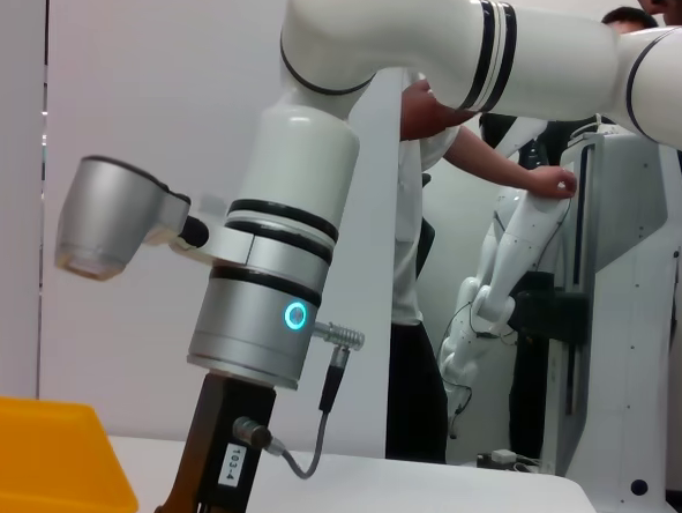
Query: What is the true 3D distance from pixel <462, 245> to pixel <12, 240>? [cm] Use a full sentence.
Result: The segment joining pixel <462, 245> and pixel <12, 240> has a length of 190 cm.
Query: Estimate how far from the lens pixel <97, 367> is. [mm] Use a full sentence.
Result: In camera coordinates, pixel <97, 367> has a depth of 807 mm.
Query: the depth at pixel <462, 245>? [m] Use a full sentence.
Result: Pixel <462, 245> lies at roughly 2.49 m from the camera.
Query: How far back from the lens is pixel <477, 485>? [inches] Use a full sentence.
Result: Pixel <477, 485> sits 27 in from the camera.
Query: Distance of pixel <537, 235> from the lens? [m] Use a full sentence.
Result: The distance between the lens and pixel <537, 235> is 1.83 m.
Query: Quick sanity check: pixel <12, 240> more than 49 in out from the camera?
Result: No.
